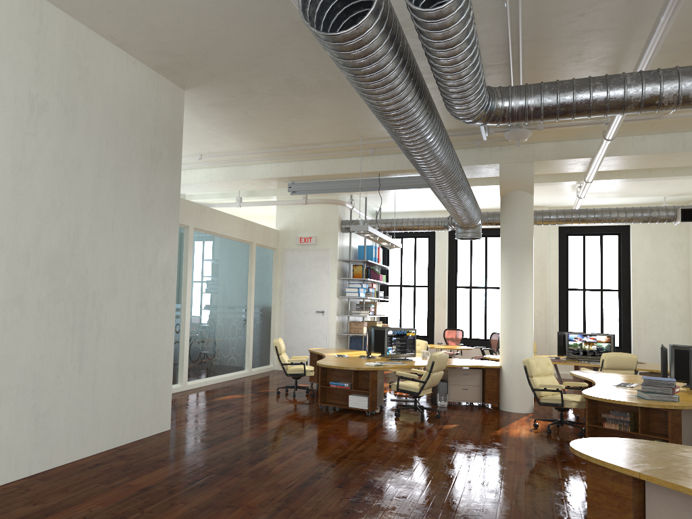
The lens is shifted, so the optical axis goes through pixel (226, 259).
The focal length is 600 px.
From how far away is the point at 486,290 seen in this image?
655 inches

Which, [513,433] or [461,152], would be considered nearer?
[513,433]

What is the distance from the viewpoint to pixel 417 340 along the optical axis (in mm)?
12390

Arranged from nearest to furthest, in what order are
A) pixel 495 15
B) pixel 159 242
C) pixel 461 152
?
pixel 495 15
pixel 159 242
pixel 461 152

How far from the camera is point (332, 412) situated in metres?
9.30

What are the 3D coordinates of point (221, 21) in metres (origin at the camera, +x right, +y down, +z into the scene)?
(-0.04, -2.37, 5.96)

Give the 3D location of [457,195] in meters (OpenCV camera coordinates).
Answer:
(3.46, -0.96, 8.97)

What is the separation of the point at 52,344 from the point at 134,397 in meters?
1.57

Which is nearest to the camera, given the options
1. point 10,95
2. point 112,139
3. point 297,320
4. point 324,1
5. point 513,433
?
point 324,1

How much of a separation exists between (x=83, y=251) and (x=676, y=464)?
5.11 meters

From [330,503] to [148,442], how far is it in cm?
262

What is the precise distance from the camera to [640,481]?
12.5 feet

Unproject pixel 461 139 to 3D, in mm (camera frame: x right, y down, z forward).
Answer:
(3850, -1960, 9792)

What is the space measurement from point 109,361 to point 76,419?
0.75 metres

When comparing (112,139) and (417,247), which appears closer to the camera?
(112,139)

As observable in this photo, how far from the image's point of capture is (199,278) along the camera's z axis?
1165cm

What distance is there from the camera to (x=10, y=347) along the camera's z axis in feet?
17.3

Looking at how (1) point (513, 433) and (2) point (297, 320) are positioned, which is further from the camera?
(2) point (297, 320)

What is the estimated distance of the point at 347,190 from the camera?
1172 centimetres

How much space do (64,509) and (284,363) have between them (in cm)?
649

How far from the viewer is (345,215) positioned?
15.1 metres

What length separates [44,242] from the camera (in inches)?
223

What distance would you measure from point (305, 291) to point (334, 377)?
5.27 meters
